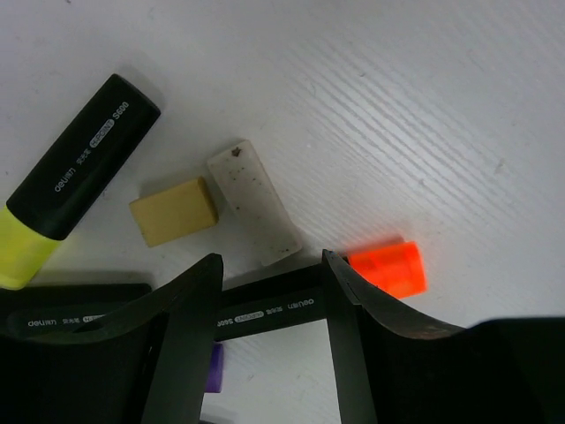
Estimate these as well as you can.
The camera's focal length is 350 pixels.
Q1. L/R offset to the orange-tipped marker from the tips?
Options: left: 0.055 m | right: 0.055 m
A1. right: 0.055 m

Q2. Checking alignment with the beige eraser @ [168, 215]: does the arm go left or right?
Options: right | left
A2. left

